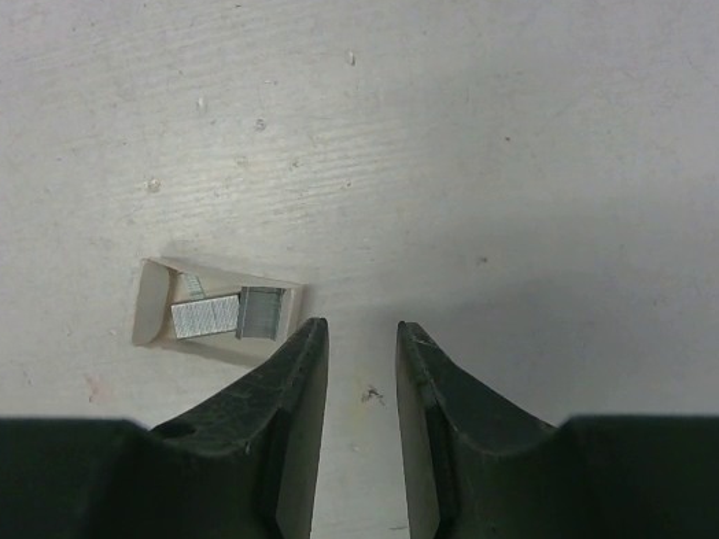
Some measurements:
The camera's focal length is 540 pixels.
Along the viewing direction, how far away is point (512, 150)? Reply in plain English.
Estimated at 7.0 inches.

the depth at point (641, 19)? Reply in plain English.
It's roughly 6.8 inches from the lens.

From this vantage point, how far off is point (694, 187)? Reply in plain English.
It's about 6.9 inches away.

